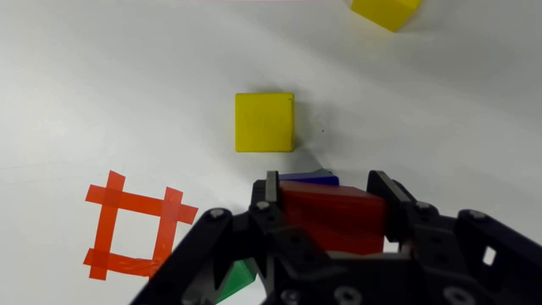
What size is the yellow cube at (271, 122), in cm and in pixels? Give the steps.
Actual size: about 4.8 cm
Edges: (235, 122), (294, 122)
Size in pixels = 294 - 235 = 59 px
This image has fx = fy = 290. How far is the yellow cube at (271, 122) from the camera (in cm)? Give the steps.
Depth = focal length * actual size / size in pixels = 290 * 4.8 / 59 = 23.6 cm
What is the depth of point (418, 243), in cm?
9.2
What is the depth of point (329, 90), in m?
0.284
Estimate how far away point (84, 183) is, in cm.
30.4
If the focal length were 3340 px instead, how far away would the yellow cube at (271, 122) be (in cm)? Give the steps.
Depth = focal length * actual size / size in pixels = 3340 * 4.8 / 59 = 271.7 cm
